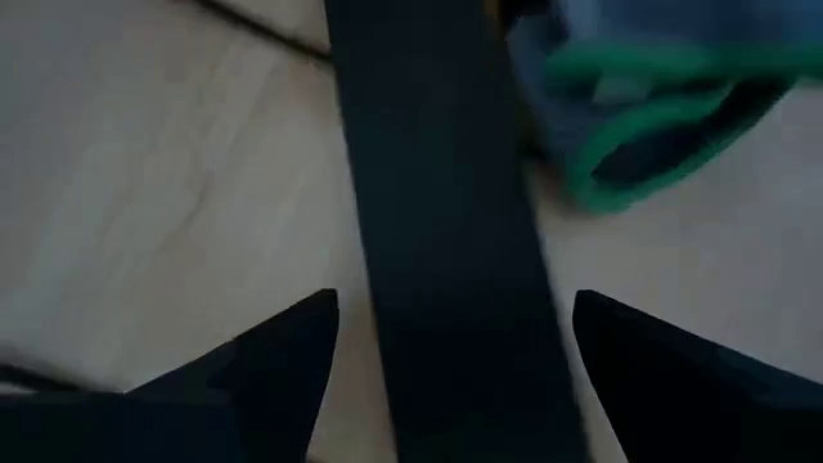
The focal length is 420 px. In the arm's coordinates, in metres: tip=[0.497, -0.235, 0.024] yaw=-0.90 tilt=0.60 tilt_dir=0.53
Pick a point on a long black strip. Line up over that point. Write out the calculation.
Long black strip: at (476, 367)
Where the gripper would land: (440, 308)
Error right in the image: about 0.011 m
Error up in the image: about -0.018 m
Image right, in the arm's axes = (cos(yaw), sin(yaw)) = (cos(-0.90), sin(-0.90)) = (0.622, -0.783)
Image up, in the arm's axes = (-sin(yaw), cos(yaw)) = (0.783, 0.622)
Move = error right * image right + error up * image up = 0.011 * (0.622, -0.783) + (-0.018) * (0.783, 0.622) = (-0.007, -0.020) m
Goal = tip + move = (0.497, -0.235) + (-0.007, -0.020) = (0.490, -0.255) m
Length of the move = sqrt((-0.007)^2 + (-0.020)^2) = 0.021 m
Lined up before moving (within 0.02 m)? 0.021 >= 0.02, so no
